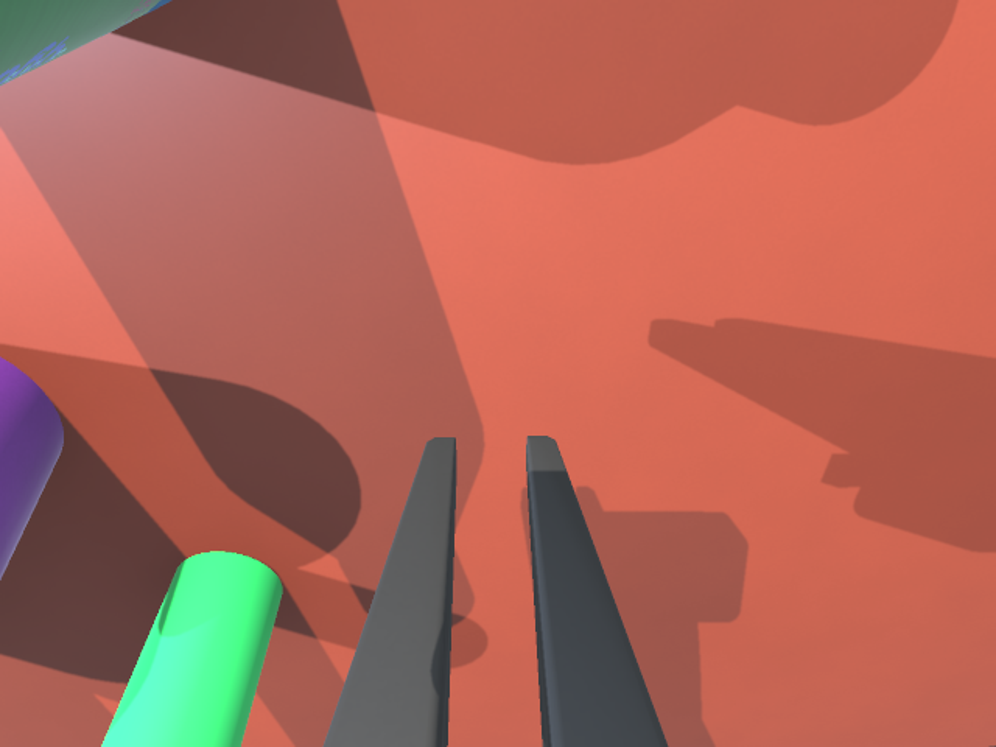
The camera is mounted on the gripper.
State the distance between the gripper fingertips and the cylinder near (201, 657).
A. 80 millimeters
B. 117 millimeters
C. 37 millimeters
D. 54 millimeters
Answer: B
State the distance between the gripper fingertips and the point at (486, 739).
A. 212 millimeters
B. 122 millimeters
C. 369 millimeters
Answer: A
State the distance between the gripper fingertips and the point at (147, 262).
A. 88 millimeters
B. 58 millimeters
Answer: A
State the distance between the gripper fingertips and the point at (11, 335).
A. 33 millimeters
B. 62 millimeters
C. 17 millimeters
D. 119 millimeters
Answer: D
